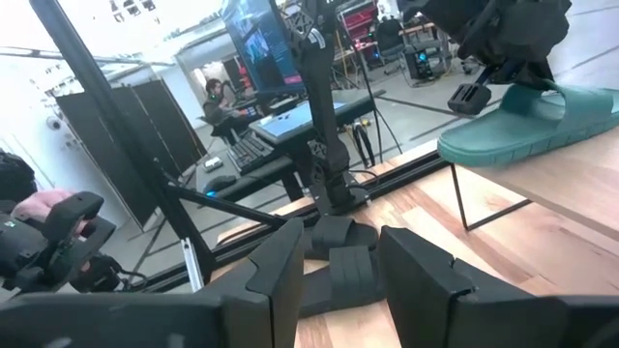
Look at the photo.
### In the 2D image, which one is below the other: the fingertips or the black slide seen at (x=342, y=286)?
In the 2D image, the black slide seen at (x=342, y=286) is below the fingertips.

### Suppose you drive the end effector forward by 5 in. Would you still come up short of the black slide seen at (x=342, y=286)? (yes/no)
yes

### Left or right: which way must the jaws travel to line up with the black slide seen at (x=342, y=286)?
For the black slide seen at (x=342, y=286), it's right.

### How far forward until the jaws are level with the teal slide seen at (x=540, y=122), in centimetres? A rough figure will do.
That'd be 32 cm.

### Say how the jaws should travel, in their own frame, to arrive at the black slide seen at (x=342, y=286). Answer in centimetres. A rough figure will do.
It's 4 cm right, 28 cm down and 30 cm forward.

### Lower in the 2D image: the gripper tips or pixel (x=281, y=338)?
Pixel (x=281, y=338) is lower in the 2D image.

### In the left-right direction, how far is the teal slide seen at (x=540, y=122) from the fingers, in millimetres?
About 292 mm right.

